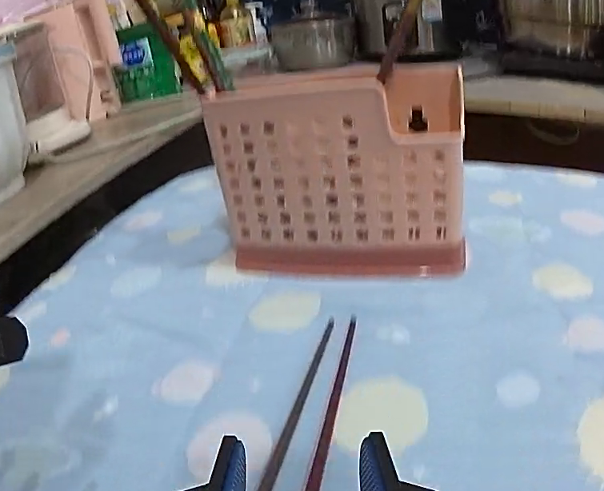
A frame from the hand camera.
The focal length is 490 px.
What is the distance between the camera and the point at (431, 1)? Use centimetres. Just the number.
92.2
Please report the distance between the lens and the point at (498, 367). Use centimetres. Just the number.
26.7
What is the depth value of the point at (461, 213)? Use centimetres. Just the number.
34.4
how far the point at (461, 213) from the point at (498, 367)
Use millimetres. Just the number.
121
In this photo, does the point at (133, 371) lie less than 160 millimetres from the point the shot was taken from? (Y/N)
N
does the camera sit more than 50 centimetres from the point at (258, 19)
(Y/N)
Y
